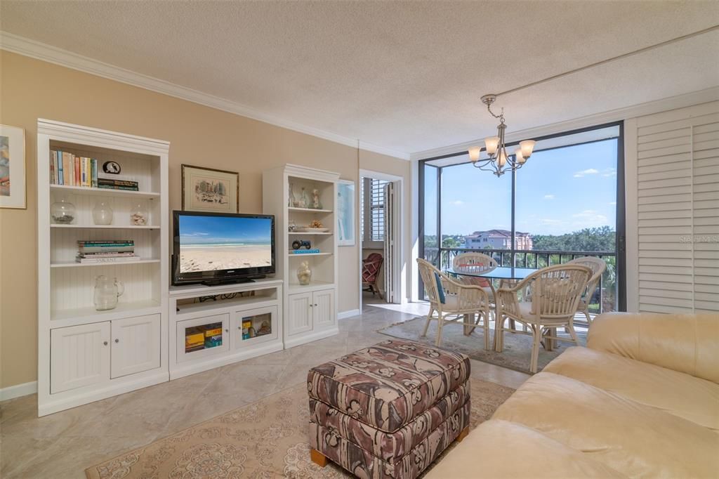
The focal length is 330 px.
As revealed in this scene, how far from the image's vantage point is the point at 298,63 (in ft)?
8.99

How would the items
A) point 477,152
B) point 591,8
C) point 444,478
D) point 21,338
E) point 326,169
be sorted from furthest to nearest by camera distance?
1. point 326,169
2. point 477,152
3. point 21,338
4. point 591,8
5. point 444,478

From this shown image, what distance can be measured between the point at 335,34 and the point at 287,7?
15.5 inches

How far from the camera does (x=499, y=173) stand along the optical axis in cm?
342

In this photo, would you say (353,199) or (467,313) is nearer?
(467,313)

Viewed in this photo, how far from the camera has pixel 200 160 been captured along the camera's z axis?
3.34 meters

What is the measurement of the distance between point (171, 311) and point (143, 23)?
2112 mm

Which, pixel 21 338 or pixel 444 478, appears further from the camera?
pixel 21 338

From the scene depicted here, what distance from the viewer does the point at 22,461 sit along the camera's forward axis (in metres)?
1.76

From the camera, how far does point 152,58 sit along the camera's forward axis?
265cm

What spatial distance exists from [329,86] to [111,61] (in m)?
1.79

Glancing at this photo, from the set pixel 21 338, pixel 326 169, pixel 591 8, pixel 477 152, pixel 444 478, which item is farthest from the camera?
pixel 326 169

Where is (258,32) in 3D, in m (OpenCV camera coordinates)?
(-0.71, -1.45, 2.33)

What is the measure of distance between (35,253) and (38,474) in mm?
1596

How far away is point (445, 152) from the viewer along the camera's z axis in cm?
541

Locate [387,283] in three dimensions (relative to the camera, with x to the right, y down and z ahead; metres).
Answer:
(0.52, 0.80, 6.07)

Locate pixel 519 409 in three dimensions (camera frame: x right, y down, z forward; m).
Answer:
(0.61, 0.65, 1.27)

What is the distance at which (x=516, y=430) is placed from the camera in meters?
1.06

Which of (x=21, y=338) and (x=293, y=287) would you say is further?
(x=293, y=287)

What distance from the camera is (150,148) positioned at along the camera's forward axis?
8.80 ft

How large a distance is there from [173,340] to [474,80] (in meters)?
3.47

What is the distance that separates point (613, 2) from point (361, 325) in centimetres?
386

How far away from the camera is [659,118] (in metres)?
3.55
